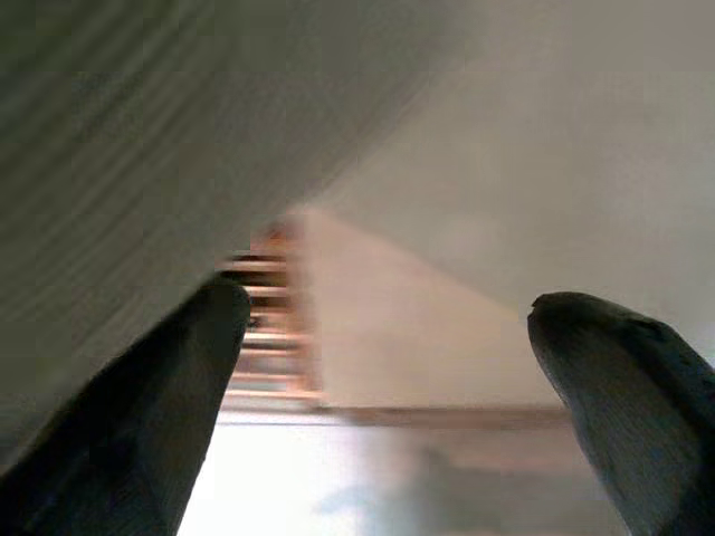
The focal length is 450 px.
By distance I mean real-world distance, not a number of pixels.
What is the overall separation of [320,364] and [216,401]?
0.544 m

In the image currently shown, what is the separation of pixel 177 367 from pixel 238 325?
2.5 centimetres

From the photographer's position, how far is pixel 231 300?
8.9 cm

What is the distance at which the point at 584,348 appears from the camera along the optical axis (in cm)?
8.1

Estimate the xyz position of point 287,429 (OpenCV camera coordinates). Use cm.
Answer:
(-11.7, 27.4, 74.8)

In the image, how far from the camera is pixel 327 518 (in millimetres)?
666

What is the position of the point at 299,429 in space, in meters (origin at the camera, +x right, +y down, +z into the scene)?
(-0.096, 0.274, 0.748)

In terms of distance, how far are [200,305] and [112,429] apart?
0.026 meters

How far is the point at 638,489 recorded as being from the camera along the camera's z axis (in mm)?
70

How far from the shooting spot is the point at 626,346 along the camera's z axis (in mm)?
71

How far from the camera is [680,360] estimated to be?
6.6cm

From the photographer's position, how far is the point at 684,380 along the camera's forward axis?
63 millimetres

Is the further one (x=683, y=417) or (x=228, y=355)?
(x=228, y=355)

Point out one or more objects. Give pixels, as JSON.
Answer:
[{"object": "wooden rack", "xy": [268, 335]}]

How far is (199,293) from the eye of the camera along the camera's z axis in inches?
3.29

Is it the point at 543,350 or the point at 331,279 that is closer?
the point at 543,350

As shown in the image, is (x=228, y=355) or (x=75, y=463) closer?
(x=75, y=463)

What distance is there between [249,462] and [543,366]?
0.714 m
